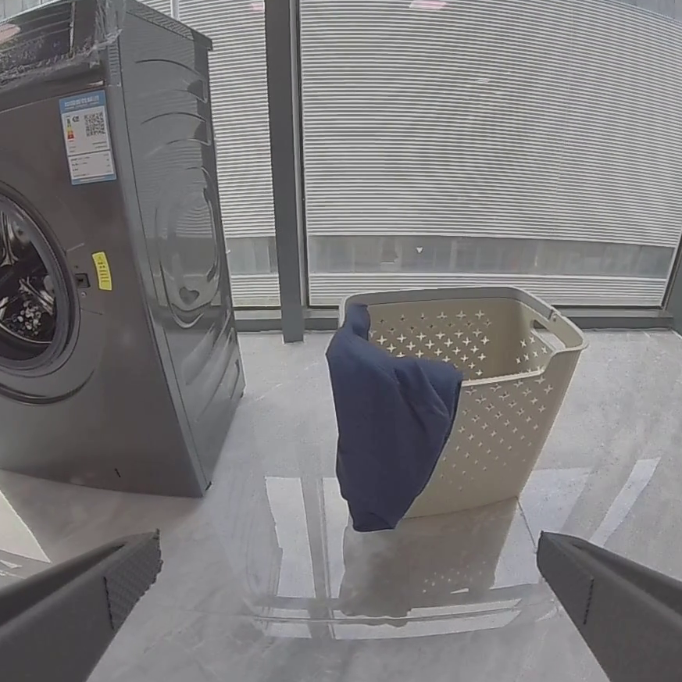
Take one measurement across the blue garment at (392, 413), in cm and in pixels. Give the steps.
Actual size ≈ 15.6 cm
Edge pixels: (336, 418), (457, 408)
Size in the image = √((457 - 336)² + (418 - 408)²) = 121 px
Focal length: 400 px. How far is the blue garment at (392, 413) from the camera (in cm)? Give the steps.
Depth = focal length × actual size / size in the image = 400 × 15.6 / 121 = 51.6 cm
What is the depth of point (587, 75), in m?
1.018
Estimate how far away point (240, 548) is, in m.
0.650
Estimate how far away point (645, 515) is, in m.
0.653
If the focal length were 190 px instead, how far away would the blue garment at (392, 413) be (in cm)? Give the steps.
Depth = focal length × actual size / size in the image = 190 × 15.6 / 121 = 24.5 cm
